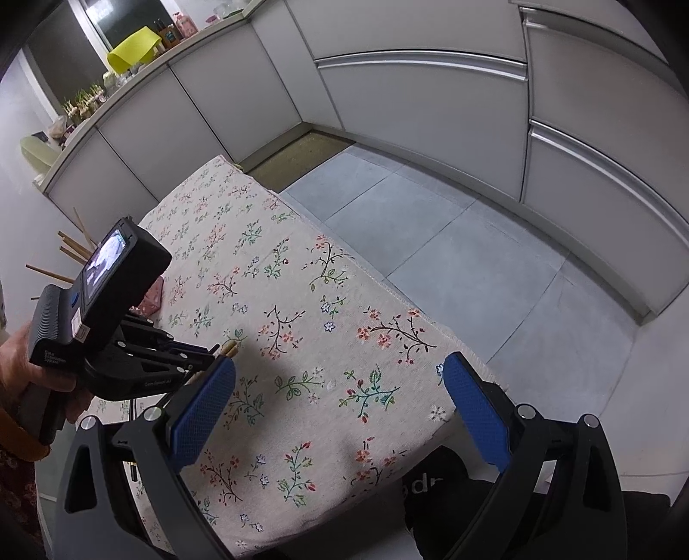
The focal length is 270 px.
What's the depth to the black bag at x=426, y=487 (cm)? Round it.
The camera sees the black bag at x=426, y=487 at a depth of 31 cm.
How far from the camera would you say the pink holder at x=151, y=297 is (cm)? Round it.
From where the picture was taken, the pink holder at x=151, y=297 is about 33 cm away.
Estimate how far the pink holder at x=151, y=297 lies from the black bag at x=426, y=487 in the physical scene. Give it in cm. Round it.
The real-world distance between the black bag at x=426, y=487 and the pink holder at x=151, y=297 is approximately 52 cm.
Q: distance between the point at x=335, y=423 and the point at x=146, y=247 (cm)? Round it.
Taking depth into account, the point at x=335, y=423 and the point at x=146, y=247 are 17 cm apart.
From the camera, how far is the point at x=349, y=381 (cm)? Round it.
The point at x=349, y=381 appears at a camera distance of 19 cm.
Of the point at x=335, y=423 and the point at x=383, y=137, which has the smaller depth?
Weighing the point at x=335, y=423 against the point at x=383, y=137 for camera distance, the nearer is the point at x=335, y=423.
Could you check which is nearer to the camera, the point at x=349, y=491 or the point at x=287, y=290?
Between the point at x=349, y=491 and the point at x=287, y=290, the lens is nearest to the point at x=349, y=491.
